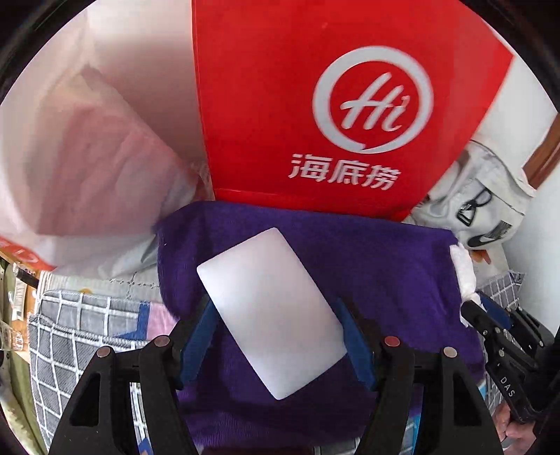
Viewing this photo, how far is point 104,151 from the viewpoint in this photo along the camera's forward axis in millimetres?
92

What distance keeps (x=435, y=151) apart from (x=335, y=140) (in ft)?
0.309

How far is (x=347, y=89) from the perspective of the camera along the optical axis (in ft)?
0.323

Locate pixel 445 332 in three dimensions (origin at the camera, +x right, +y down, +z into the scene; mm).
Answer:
(212, 112, 190)

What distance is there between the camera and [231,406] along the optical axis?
0.465 ft

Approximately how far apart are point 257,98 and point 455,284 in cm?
29.9

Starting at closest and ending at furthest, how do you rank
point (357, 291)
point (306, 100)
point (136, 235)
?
point (306, 100) < point (136, 235) < point (357, 291)

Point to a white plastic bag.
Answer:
(87, 168)

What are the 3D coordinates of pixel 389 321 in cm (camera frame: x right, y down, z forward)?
(12.1, 8.4, 19.7)

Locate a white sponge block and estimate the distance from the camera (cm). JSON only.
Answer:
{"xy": [269, 308], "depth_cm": 10.4}

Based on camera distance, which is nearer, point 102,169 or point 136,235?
point 102,169

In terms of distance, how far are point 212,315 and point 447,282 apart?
28.0cm

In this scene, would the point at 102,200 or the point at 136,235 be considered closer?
the point at 102,200

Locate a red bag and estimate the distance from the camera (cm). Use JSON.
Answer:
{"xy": [315, 104], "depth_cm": 11.1}

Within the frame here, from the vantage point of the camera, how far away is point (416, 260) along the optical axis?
9.09 inches

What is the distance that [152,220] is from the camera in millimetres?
154

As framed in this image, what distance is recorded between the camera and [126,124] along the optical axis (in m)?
0.104

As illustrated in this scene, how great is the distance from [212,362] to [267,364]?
8.5 centimetres

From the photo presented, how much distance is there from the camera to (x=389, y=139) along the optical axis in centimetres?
12.9

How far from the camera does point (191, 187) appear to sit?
191mm
